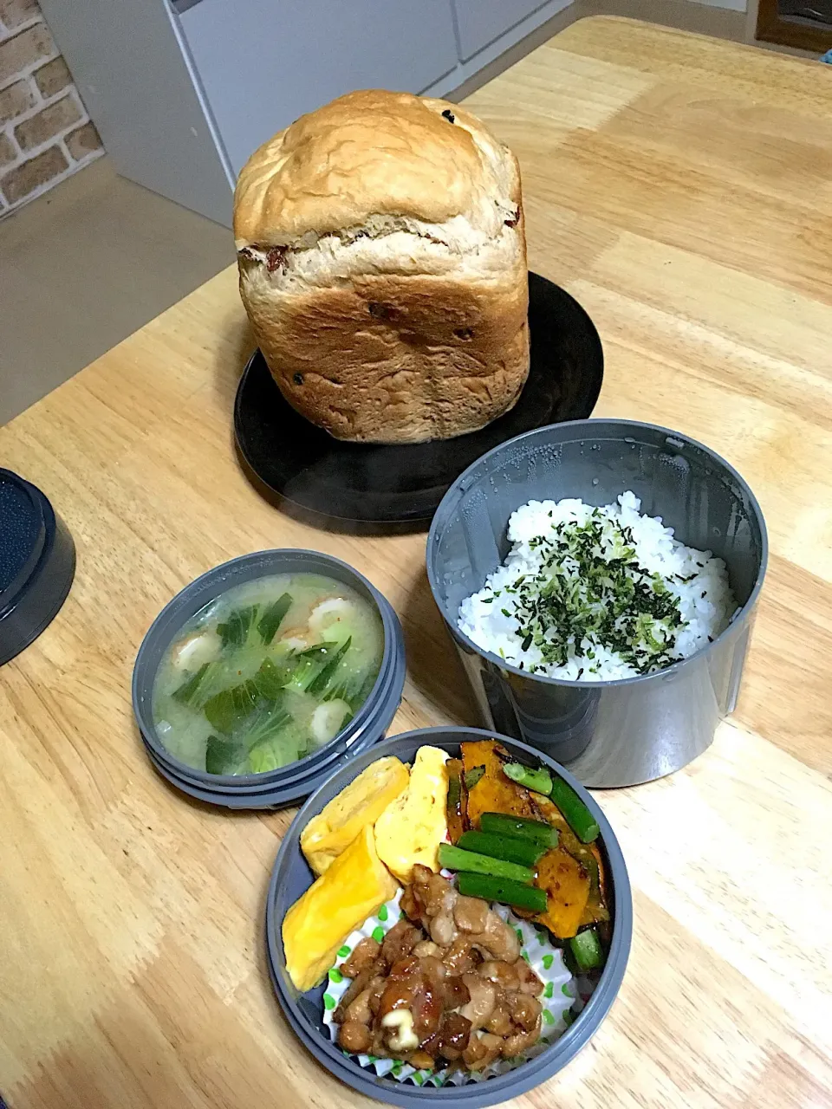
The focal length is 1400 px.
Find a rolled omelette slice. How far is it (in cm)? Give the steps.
Position in the image: (335, 908)
Edges: (291, 977), (371, 824)
Apparent size = √((371 - 291)² + (977 - 824)²) = 173 px
True size ≈ 5.7 cm
Distance from the camera = focal length × true size / apparent size = 1400 × 5.7 / 173 = 46.1 cm
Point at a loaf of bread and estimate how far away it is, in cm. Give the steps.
Position in the image: (387, 266)
Edges: (347, 97), (427, 439)
Apparent size = √((427 - 347)² + (439 - 97)²) = 351 px
True size ≈ 14.3 cm
Distance from the camera = focal length × true size / apparent size = 1400 × 14.3 / 351 = 57.0 cm
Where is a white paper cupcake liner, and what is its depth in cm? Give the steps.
Position in the image: (533, 951)
Edges: (324, 1005), (590, 991)
Apparent size = √((590 - 324)² + (1005 - 991)²) = 266 px
True size ≈ 8.8 cm
Distance from the camera = focal length × true size / apparent size = 1400 × 8.8 / 266 = 46.3 cm
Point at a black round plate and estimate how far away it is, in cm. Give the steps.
Position in the image: (417, 463)
Edges: (261, 479), (601, 363)
Apparent size = √((601 - 261)² + (479 - 363)²) = 359 px
True size ≈ 15.5 cm
Distance from the camera = focal length × true size / apparent size = 1400 × 15.5 / 359 = 60.4 cm
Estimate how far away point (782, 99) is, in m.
0.726
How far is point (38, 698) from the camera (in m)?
0.576
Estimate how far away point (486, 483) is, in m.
0.529
